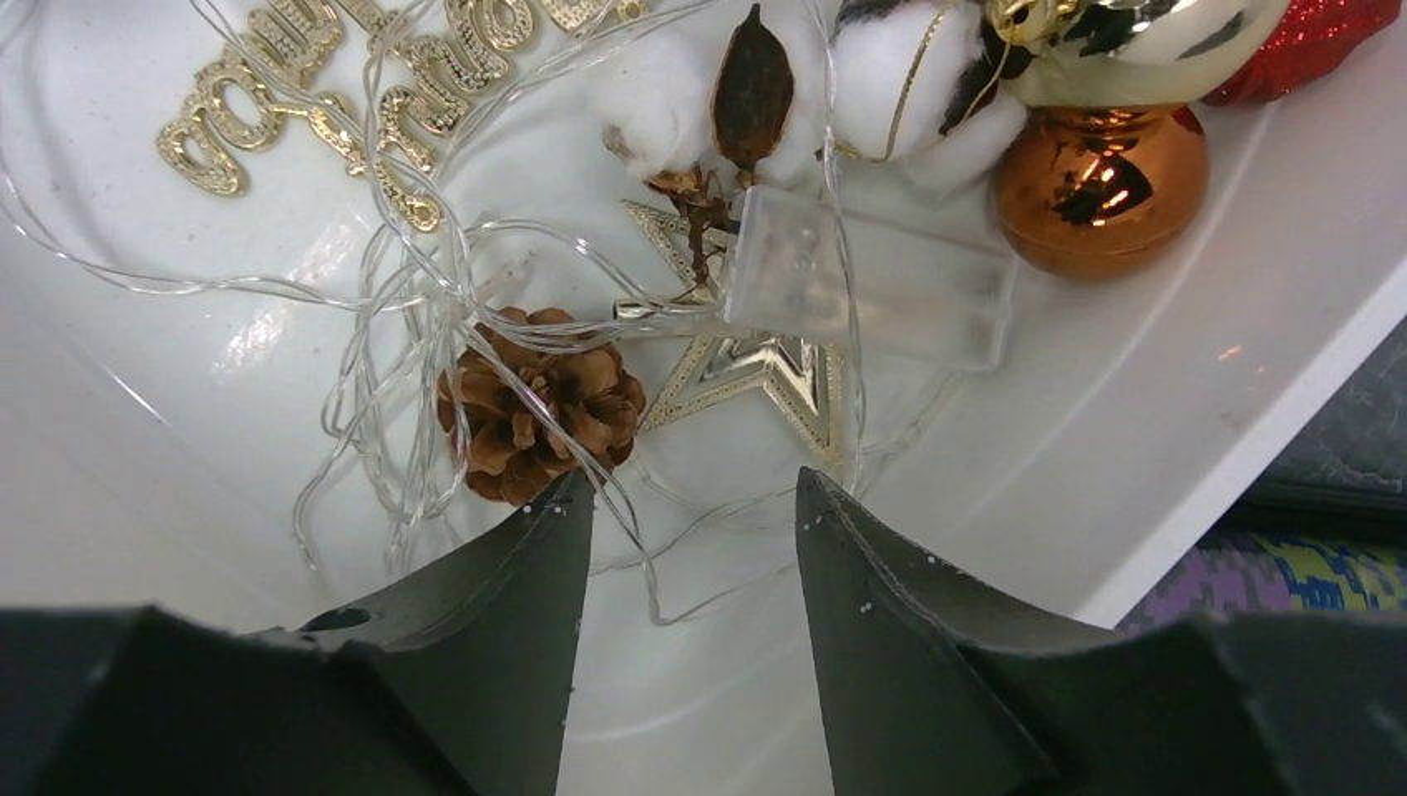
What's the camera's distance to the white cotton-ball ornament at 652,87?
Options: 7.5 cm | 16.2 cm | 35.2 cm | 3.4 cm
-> 16.2 cm
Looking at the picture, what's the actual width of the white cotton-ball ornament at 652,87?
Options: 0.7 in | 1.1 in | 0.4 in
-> 1.1 in
